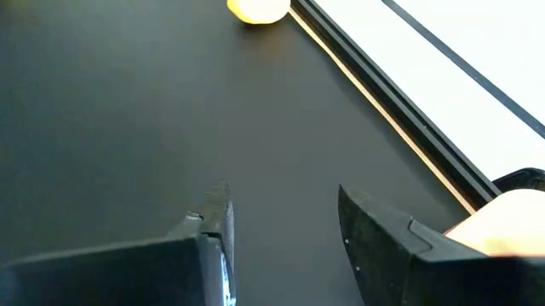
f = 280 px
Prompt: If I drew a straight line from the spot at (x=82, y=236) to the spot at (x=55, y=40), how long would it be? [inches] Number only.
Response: 11

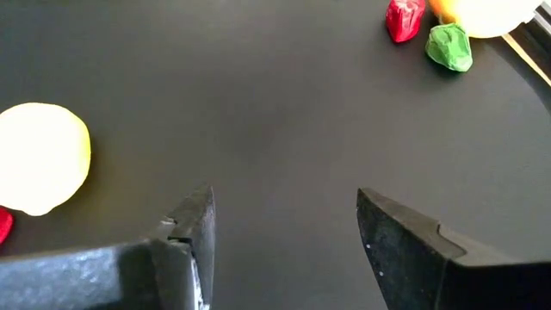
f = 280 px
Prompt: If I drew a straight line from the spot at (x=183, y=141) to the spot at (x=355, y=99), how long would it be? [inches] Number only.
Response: 5

